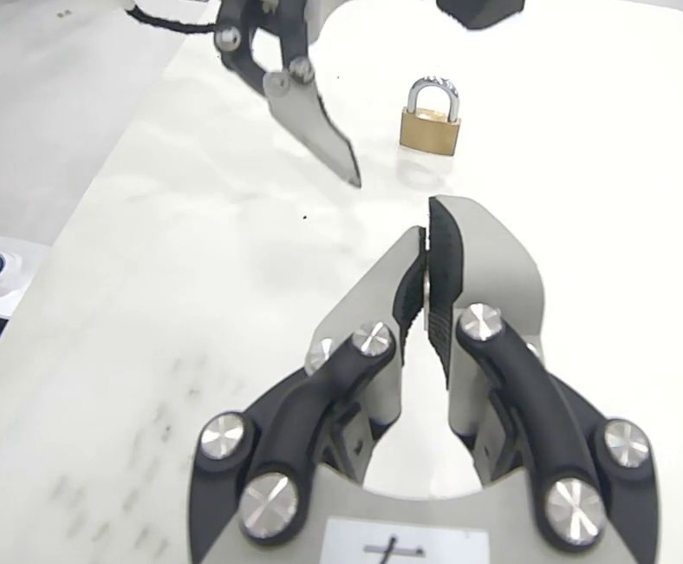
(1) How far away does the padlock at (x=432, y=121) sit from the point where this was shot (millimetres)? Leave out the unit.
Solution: 286
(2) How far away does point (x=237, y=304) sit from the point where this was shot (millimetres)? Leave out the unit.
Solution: 251
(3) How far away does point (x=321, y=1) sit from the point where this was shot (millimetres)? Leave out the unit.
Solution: 154
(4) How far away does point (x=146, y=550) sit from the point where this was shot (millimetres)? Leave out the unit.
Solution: 194
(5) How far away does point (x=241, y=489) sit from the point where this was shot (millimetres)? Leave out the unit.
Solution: 73
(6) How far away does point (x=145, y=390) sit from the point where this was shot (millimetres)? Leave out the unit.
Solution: 229
